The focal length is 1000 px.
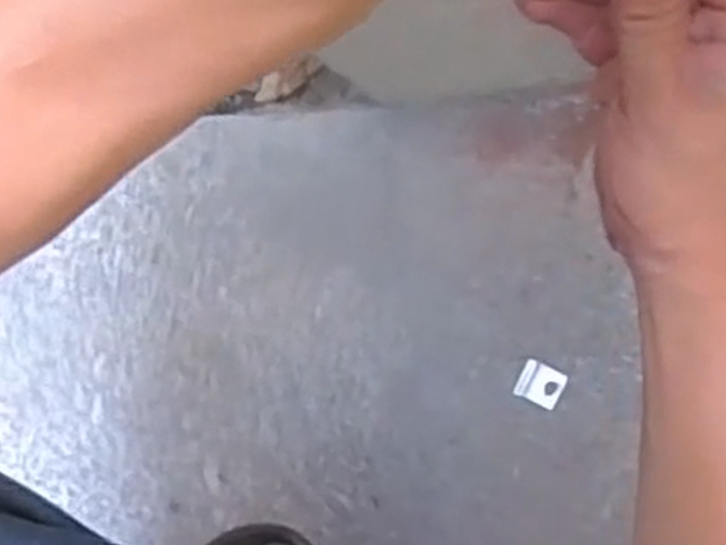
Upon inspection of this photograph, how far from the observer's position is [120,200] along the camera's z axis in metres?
0.734

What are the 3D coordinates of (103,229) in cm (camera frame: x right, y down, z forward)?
(-17.1, -2.6, 73.6)

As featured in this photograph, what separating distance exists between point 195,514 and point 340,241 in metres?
0.214

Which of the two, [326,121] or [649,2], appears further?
[326,121]

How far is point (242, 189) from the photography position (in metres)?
0.709

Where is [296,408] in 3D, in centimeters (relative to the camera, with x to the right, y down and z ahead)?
(-4.1, 9.3, 68.7)

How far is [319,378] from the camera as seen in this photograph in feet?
2.248

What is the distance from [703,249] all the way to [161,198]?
460mm

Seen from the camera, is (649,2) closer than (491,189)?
Yes

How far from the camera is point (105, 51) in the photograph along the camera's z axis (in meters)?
0.178

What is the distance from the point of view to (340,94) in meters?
0.737

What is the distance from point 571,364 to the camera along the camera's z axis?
0.628m

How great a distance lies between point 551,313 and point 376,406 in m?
0.134

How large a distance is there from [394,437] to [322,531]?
0.082m

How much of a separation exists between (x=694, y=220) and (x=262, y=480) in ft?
1.409

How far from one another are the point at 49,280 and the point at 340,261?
0.686 ft

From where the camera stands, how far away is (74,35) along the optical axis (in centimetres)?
17.7

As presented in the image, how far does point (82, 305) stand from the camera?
737 millimetres

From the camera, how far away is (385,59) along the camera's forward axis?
22.71 inches

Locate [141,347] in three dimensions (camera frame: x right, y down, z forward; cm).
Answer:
(-14.7, 5.5, 72.3)
